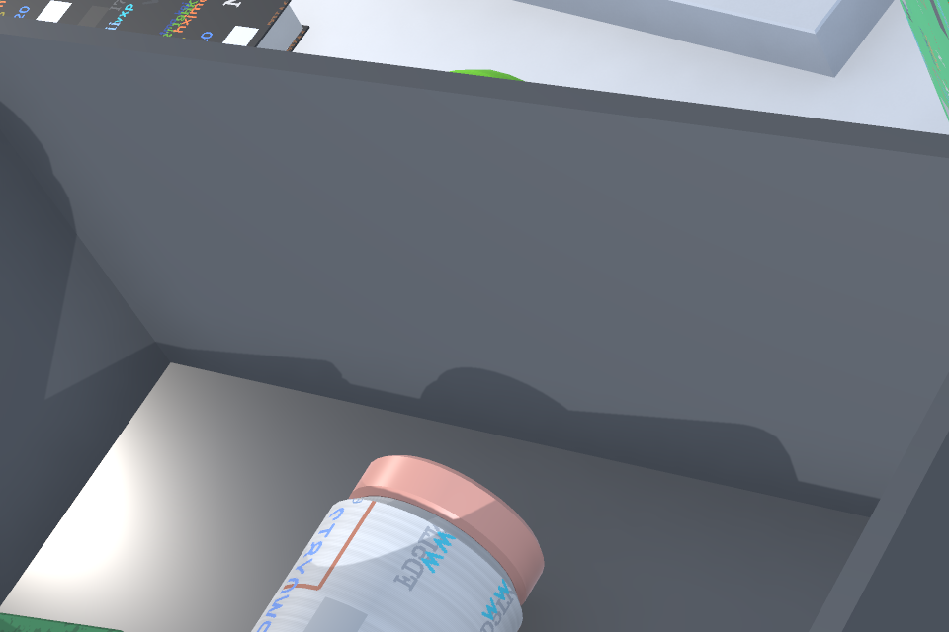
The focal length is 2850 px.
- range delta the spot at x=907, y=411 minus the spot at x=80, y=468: -0.20 metres
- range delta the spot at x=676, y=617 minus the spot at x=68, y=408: -0.13 metres
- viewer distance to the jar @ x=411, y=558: 0.80 metres
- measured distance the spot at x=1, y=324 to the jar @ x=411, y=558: 0.20 metres
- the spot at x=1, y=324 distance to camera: 0.93 metres
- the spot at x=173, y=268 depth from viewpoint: 0.93 metres
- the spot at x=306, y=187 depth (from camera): 0.84 metres
